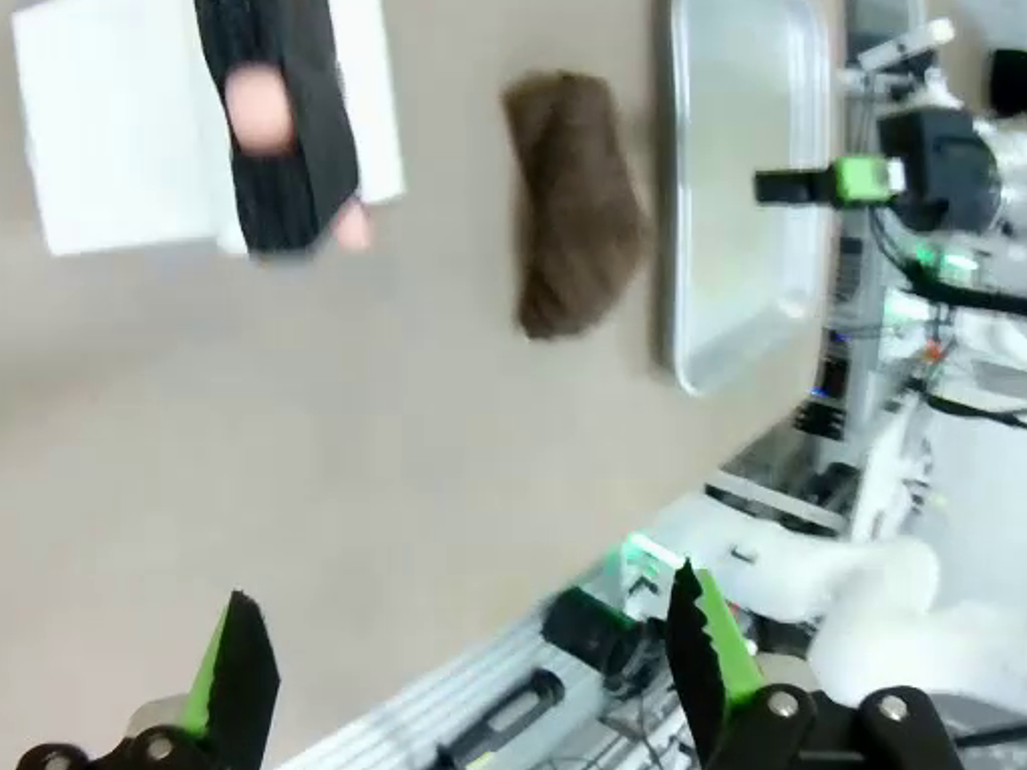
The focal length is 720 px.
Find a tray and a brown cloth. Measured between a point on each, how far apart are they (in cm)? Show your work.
Tray: pixel (748, 39), depth ~ 56.3 cm
Brown cloth: pixel (583, 226), depth ~ 42.3 cm
Difference in the image plane ~ 30.0 cm
Depth difference = 56.3 - 42.3 = 14.0 cm
Straight-line distance = sqrt(difference in the image plane**2 + depth difference**2) = sqrt(30.0**2 + 14.0**2) = 33.1 cm
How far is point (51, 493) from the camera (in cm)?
29.3
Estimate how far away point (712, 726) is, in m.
0.104
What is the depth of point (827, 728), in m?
0.091
